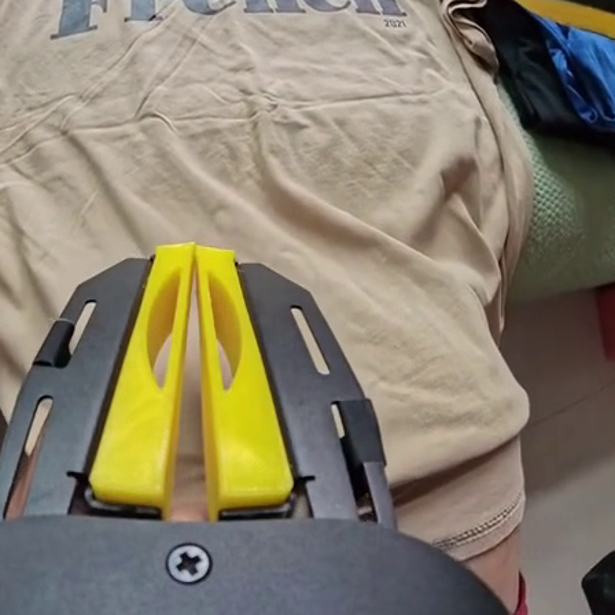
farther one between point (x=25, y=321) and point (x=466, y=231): point (x=466, y=231)
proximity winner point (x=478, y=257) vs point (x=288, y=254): point (x=288, y=254)
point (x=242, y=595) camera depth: 5 centimeters
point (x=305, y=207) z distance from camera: 26 centimeters
